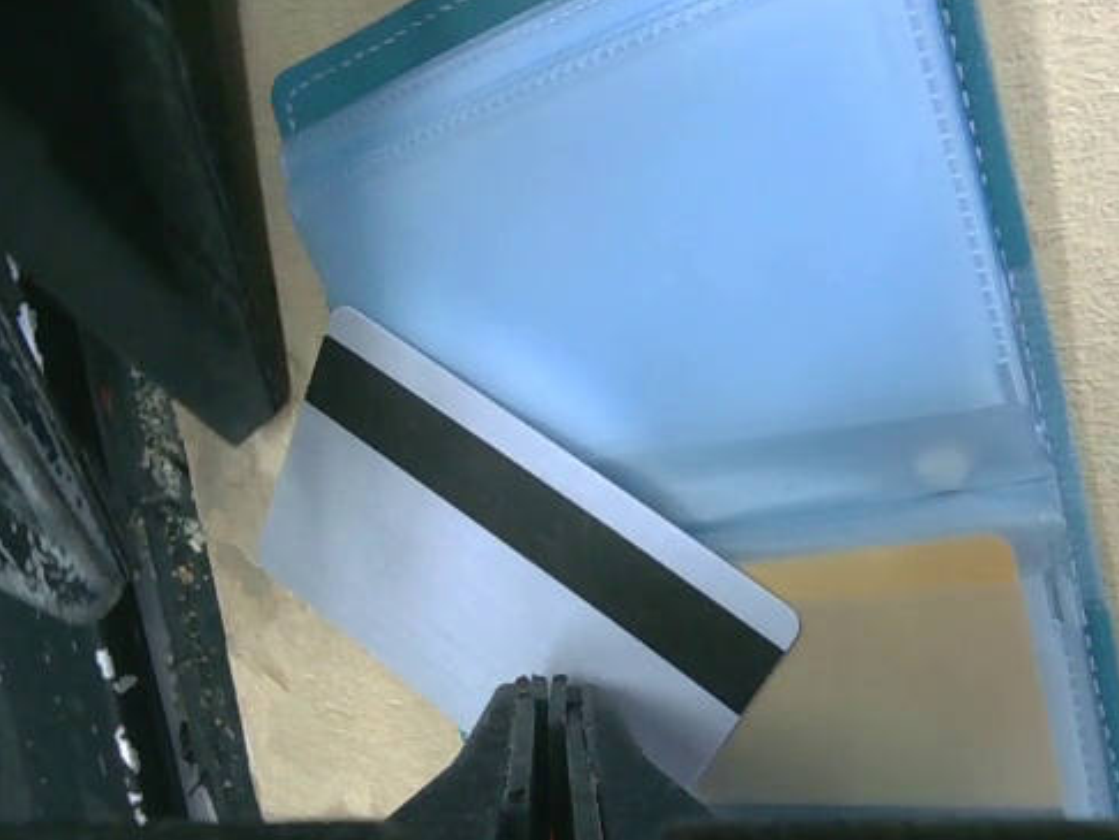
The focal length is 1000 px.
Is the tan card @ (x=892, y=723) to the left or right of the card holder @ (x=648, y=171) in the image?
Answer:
Right
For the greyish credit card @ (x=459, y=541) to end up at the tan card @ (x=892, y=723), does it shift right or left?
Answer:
Right
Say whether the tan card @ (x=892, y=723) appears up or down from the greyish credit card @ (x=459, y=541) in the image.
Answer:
Down
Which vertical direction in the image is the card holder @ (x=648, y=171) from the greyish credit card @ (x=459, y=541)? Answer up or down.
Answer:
Up
